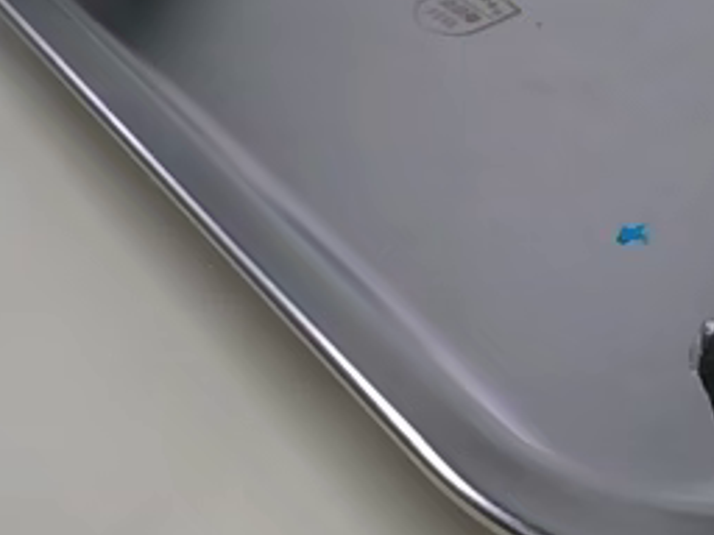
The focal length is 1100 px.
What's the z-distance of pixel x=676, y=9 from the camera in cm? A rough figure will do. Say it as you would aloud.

Twenty-six centimetres.

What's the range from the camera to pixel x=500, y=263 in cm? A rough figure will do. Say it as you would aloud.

Twenty-one centimetres.

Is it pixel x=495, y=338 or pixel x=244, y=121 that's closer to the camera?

Pixel x=495, y=338.

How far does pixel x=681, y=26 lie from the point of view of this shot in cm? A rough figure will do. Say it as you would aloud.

Twenty-six centimetres.

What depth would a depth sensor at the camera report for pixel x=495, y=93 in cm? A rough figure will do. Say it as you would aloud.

Twenty-four centimetres.

